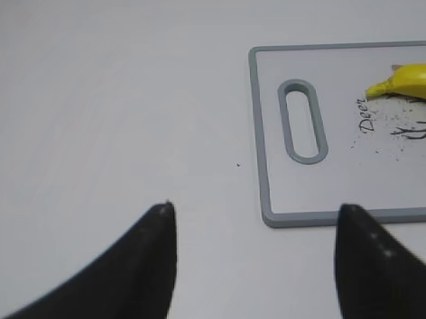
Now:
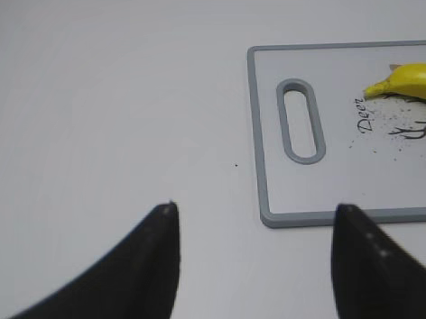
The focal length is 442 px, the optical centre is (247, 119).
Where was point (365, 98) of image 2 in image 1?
[366, 98]
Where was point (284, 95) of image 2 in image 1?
[286, 95]
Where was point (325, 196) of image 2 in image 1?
[327, 197]
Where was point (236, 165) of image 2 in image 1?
[237, 165]
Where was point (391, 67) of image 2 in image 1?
[393, 67]
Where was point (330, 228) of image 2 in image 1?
[333, 228]
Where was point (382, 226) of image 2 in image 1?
[385, 226]
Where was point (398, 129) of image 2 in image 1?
[400, 129]
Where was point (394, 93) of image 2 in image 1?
[396, 93]
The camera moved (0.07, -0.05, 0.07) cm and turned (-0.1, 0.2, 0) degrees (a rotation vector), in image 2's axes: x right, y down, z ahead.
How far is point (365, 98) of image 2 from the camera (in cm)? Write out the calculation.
Same point in image 1: (366, 98)
Lens distortion: small
Without the rotation = (366, 98) rotated by (0.1, -0.2, 0) degrees = (364, 97)
Parallax in x = 364 - 365 = -1 px, too small to triangulate
Depth by eye ~ 47.3 cm
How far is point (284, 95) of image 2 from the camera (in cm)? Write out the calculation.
Same point in image 1: (286, 95)
Lens distortion: small
Without the rotation = (286, 95) rotated by (0.1, -0.2, 0) degrees = (284, 94)
Parallax in y = 94 - 95 = -1 px, too small to triangulate
Depth by eye ~ 48.1 cm
